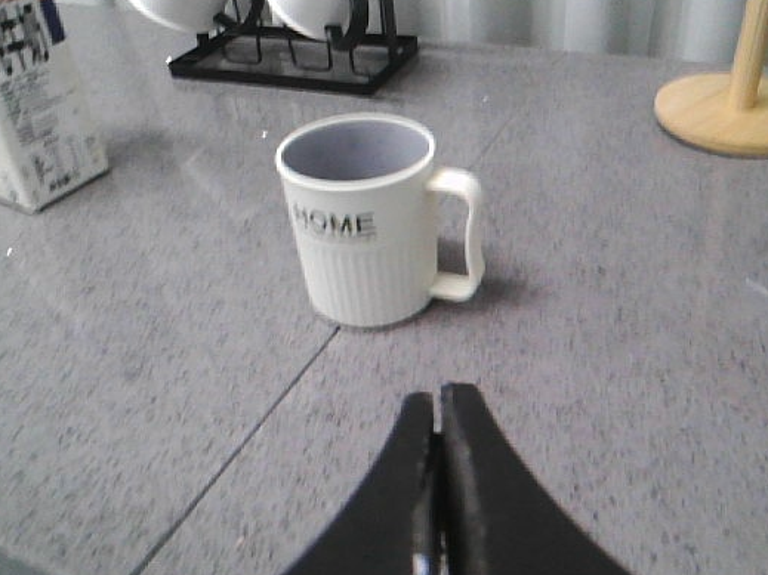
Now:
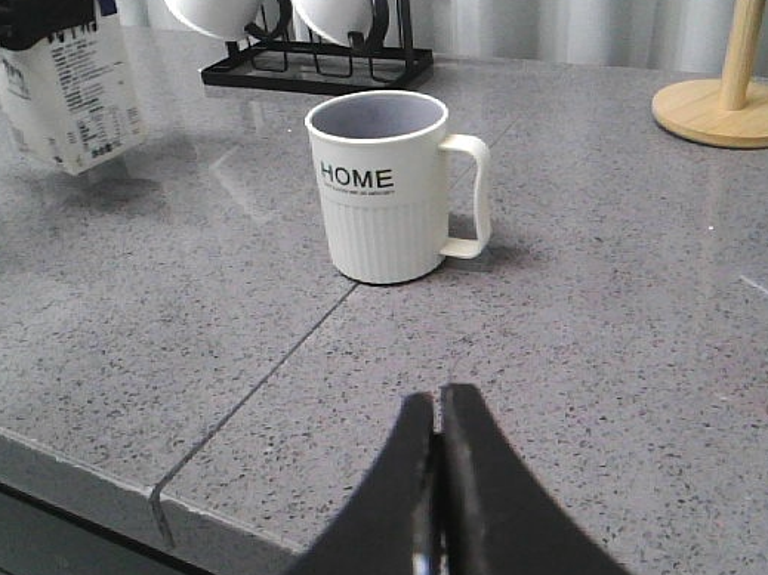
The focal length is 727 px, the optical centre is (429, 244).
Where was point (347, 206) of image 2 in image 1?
[324, 250]
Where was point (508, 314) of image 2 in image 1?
[504, 364]
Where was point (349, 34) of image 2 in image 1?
[327, 28]
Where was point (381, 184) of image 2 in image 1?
[361, 227]
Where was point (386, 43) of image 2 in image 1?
[368, 31]
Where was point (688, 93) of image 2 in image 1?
[694, 92]
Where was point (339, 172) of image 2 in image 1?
[315, 215]
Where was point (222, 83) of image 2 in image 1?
[192, 76]
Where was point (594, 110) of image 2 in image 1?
[592, 108]
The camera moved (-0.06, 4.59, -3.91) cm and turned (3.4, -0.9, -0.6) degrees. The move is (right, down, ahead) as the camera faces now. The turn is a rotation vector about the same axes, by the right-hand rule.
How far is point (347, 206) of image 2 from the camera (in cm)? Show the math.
Same point in image 1: (324, 250)
Lens distortion: small
With the camera's turn undone = (324, 250) rotated by (-3.4, 0.9, 0.6) degrees = (335, 292)
Parallax in y = 292 - 206 = 86 px
Pixels from centre = 292 - 244 = 48 px
Depth = (focal length × move down - pixels from centre × move ahead) / parallax = (727 × 4.59 - 48 × (-3.91)) / 86 = (3336.93 - (-187.68)) / 86 = 3524.61 / 86 = 41.0 cm
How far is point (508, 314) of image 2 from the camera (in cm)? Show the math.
Same point in image 1: (504, 364)
Lens distortion: small
With the camera's turn undone = (504, 364) rotated by (-3.4, 0.9, 0.6) degrees = (515, 410)
Parallax in y = 410 - 314 = 96 px
Pixels from centre = 410 - 244 = 166 px
Depth = (focal length × move down - pixels from centre × move ahead) / parallax = (727 × 4.59 - 166 × (-3.91)) / 96 = (3336.93 - (-649.06)) / 96 = 3985.99 / 96 = 41.5 cm
